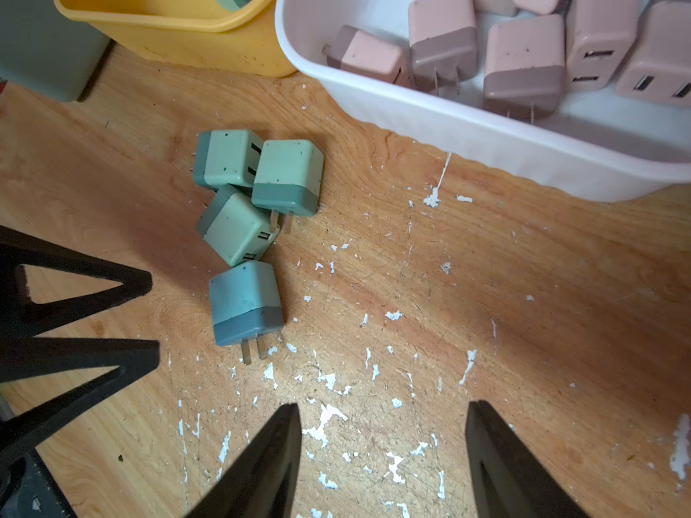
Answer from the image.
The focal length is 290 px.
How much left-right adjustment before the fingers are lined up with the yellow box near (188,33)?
5.4 inches to the left
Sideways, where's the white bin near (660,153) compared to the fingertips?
6.0 inches to the right
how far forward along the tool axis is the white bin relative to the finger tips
Approximately 4.1 inches
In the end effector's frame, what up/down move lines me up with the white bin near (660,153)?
2.4 inches up
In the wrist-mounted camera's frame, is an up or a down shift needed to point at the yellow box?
Up
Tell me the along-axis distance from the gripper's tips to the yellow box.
Approximately 7.1 inches
